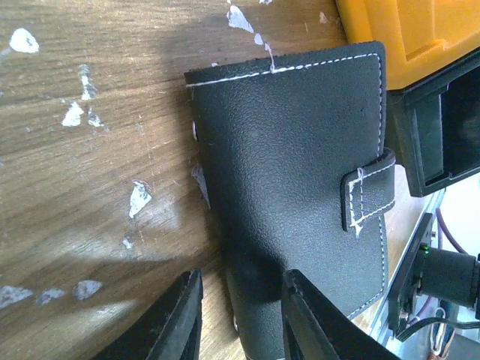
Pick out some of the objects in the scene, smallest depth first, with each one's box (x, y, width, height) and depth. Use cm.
1. black leather wallet: [185, 42, 210, 318], 9.2 cm
2. yellow plastic case: [337, 0, 143, 90], 13.7 cm
3. black plastic box: [386, 47, 94, 150], 18.2 cm

